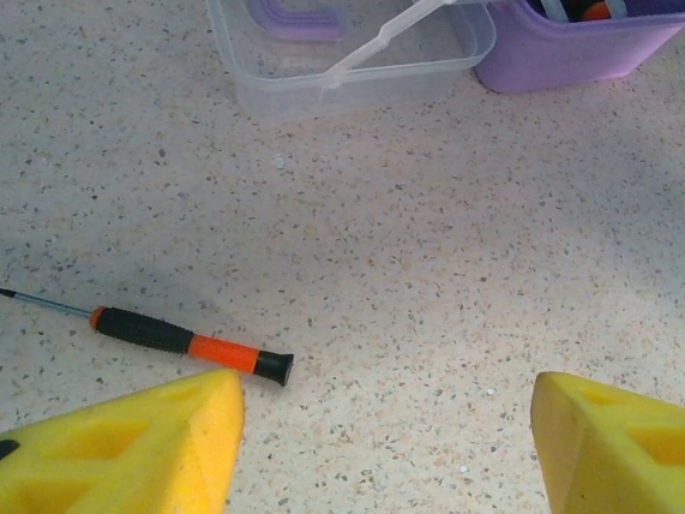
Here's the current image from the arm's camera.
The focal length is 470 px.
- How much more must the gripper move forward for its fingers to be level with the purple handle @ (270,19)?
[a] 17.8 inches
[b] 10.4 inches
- b
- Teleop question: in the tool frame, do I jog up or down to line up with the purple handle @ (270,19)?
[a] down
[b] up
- b
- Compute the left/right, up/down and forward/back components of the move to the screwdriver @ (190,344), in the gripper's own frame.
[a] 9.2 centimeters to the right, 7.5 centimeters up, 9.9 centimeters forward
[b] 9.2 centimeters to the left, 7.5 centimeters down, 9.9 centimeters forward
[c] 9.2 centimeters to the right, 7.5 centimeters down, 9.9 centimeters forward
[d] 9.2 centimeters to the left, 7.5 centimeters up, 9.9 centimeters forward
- b
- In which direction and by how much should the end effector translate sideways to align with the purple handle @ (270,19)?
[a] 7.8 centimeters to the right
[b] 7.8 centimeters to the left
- b
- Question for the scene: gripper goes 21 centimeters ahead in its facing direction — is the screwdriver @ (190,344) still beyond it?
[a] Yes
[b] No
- b
